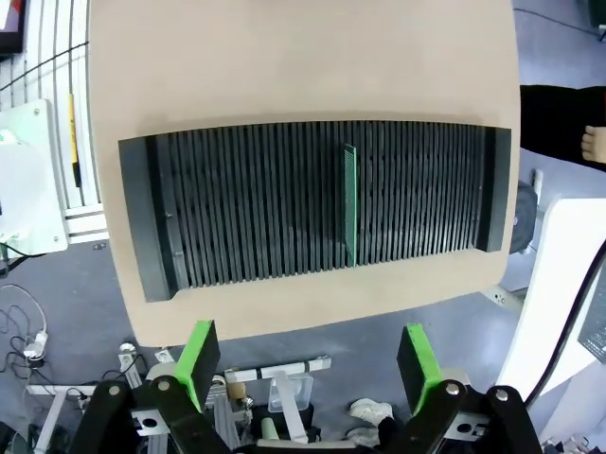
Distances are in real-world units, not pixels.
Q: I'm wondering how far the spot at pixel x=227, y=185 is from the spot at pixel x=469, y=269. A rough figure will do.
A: ~39cm.
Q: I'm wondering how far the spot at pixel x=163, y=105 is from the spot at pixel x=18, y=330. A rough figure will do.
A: ~165cm.
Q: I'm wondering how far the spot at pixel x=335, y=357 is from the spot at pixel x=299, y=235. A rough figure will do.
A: ~143cm.
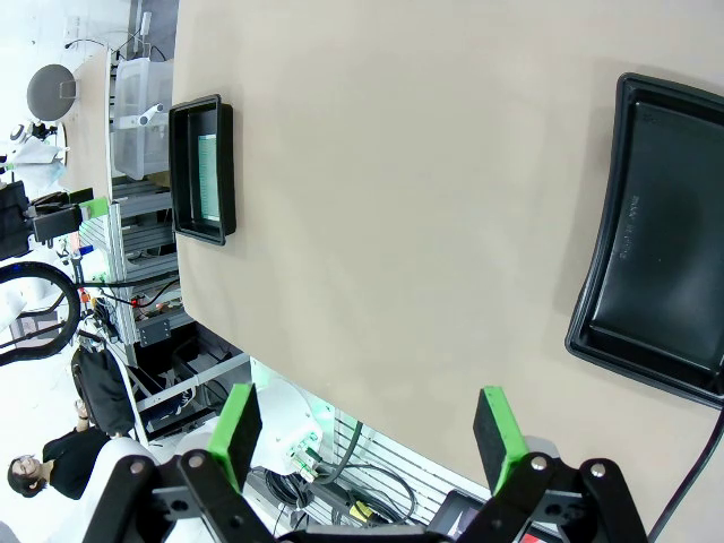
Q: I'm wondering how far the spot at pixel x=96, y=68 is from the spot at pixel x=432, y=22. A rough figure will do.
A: ~146cm.
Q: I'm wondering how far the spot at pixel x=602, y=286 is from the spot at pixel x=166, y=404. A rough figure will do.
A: ~231cm.
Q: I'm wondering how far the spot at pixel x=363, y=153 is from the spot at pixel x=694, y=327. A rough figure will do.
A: ~31cm.
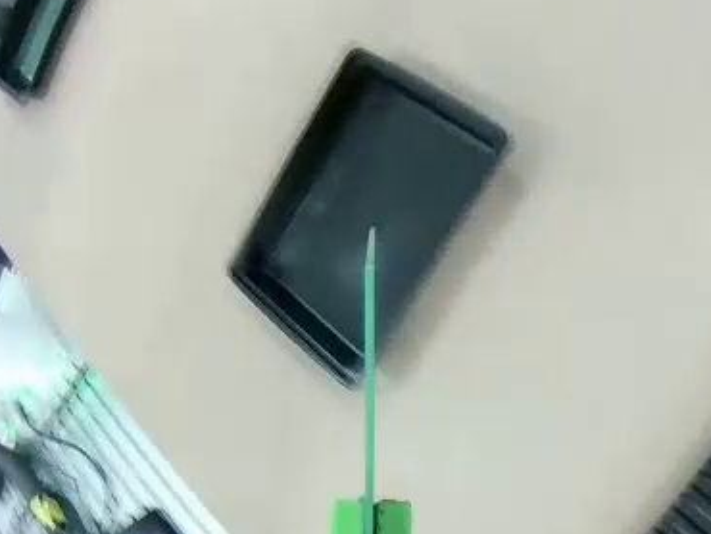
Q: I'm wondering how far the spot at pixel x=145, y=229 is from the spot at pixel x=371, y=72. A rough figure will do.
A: ~27cm.
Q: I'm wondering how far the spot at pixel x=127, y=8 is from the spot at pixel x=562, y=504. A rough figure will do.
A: ~61cm.
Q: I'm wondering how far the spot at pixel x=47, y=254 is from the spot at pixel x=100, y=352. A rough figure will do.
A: ~15cm.
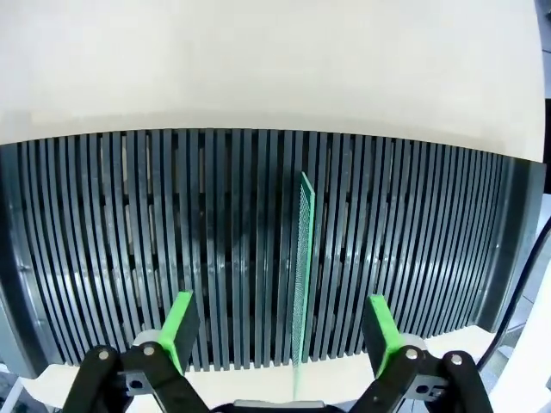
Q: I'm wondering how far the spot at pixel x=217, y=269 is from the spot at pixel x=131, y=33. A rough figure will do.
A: ~17cm.
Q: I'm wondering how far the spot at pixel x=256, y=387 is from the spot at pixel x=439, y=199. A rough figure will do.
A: ~23cm.
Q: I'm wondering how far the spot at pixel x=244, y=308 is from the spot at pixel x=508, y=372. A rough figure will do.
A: ~53cm.
